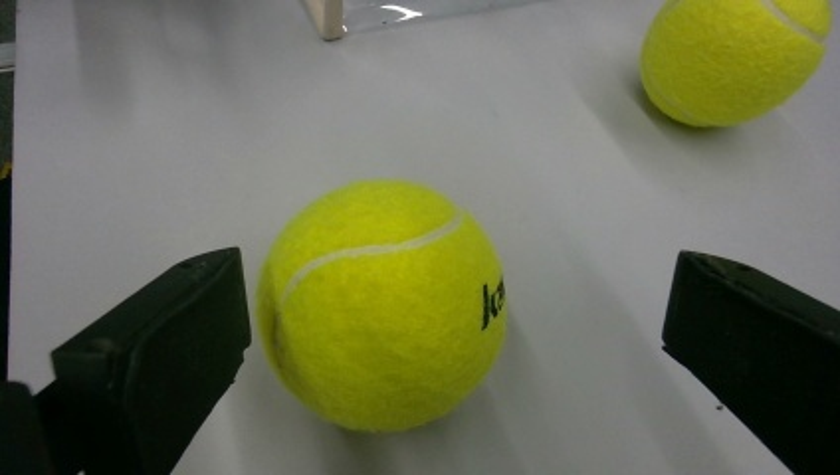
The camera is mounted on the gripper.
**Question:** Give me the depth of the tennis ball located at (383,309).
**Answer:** 3.4 in

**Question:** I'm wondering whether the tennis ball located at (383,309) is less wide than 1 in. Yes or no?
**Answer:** no

